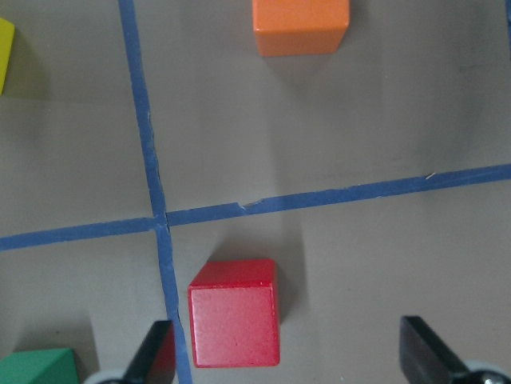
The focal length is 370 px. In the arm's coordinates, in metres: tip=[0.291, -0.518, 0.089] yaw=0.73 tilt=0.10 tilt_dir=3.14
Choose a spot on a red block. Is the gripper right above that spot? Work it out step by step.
Red block: pixel (233, 300)
Spot straight below the gripper: (285, 274)
Error right in the picture ≈ -0.029 m
Error up in the picture ≈ -0.002 m
Picture right, in the arm's axes = (cos(yaw), sin(yaw)) = (cos(0.73), sin(0.73)) = (0.745, 0.667)
Picture up, in the arm's axes = (-sin(yaw), cos(yaw)) = (-0.667, 0.745)
Move = error right × picture right + error up × picture up = -0.029 × (0.745, 0.667) + (-0.002) × (-0.667, 0.745) = (-0.020, -0.021) m
New position = tip + move = (0.291, -0.518) + (-0.020, -0.021) = (0.271, -0.539) m
Distance to move = √((-0.020)² + (-0.021)²) = 0.029 m
Lined up (within 0.02 m)? 0.029 ≥ 0.02, so no
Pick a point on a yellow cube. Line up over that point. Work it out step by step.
Yellow cube: pixel (5, 27)
Spot straight below the gripper: (285, 274)
Error right in the picture ≈ -0.177 m
Error up in the picture ≈ 0.167 m
Picture right, in the arm's axes = (cos(yaw), sin(yaw)) = (cos(0.73), sin(0.73)) = (0.745, 0.667)
Picture up, in the arm's axes = (-sin(yaw), cos(yaw)) = (-0.667, 0.745)
Move = error right × picture right + error up × picture up = -0.177 × (0.745, 0.667) + 0.167 × (-0.667, 0.745) = (-0.243, 0.006) m
New position = tip + move = (0.291, -0.518) + (-0.243, 0.006) = (0.048, -0.512) m
Distance to move = √((-0.243)² + 0.006²) = 0.243 m
Already lined up (within 0.02 m)? 0.243 ≥ 0.02, so no
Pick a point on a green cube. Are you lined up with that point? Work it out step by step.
Green cube: pixel (49, 366)
Spot straight below the gripper: (285, 274)
Error right in the picture ≈ -0.156 m
Error up in the picture ≈ -0.054 m
Picture right, in the arm's axes = (cos(yaw), sin(yaw)) = (cos(0.73), sin(0.73)) = (0.745, 0.667)
Picture up, in the arm's axes = (-sin(yaw), cos(yaw)) = (-0.667, 0.745)
Move = error right × picture right + error up × picture up = -0.156 × (0.745, 0.667) + (-0.054) × (-0.667, 0.745) = (-0.080, -0.144) m
New position = tip + move = (0.291, -0.518) + (-0.080, -0.144) = (0.211, -0.662) m
Distance to move = √((-0.080)² + (-0.144)²) = 0.165 m
Lined up (within 0.02 m)? 0.165 ≥ 0.02, so no
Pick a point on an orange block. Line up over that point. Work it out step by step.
Orange block: pixel (290, 27)
Spot straight below the gripper: (285, 274)
Error right in the picture ≈ 0.005 m
Error up in the picture ≈ 0.143 m
Picture right, in the arm's axes = (cos(yaw), sin(yaw)) = (cos(0.73), sin(0.73)) = (0.745, 0.667)
Picture up, in the arm's axes = (-sin(yaw), cos(yaw)) = (-0.667, 0.745)
Move = error right × picture right + error up × picture up = 0.005 × (0.745, 0.667) + 0.143 × (-0.667, 0.745) = (-0.092, 0.110) m
New position = tip + move = (0.291, -0.518) + (-0.092, 0.110) = (0.199, -0.408) m
Distance to move = √((-0.092)² + 0.110²) = 0.143 m
Already lined up (within 0.02 m)? 0.143 ≥ 0.02, so no
